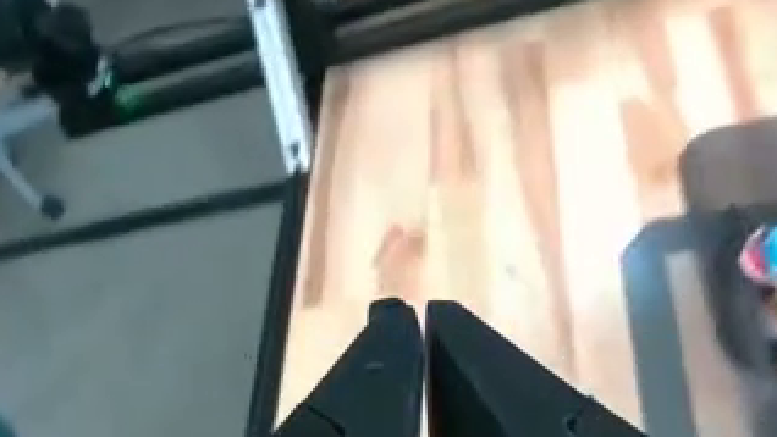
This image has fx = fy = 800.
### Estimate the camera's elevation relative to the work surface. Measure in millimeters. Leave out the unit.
409

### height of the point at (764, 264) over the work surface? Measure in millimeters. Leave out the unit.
27

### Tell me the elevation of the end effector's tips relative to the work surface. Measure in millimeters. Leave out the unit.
317

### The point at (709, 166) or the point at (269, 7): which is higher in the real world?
point at (269, 7)

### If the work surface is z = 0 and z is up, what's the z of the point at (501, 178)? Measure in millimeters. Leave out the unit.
0

